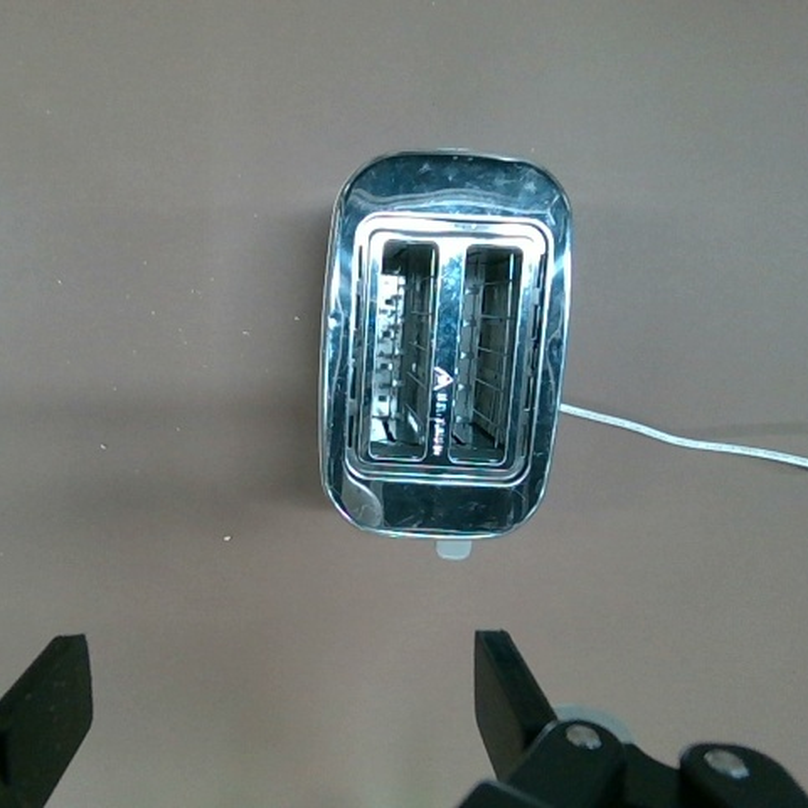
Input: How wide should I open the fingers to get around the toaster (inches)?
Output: 6.1 in.
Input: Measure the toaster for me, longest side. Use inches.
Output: 9.6 in.
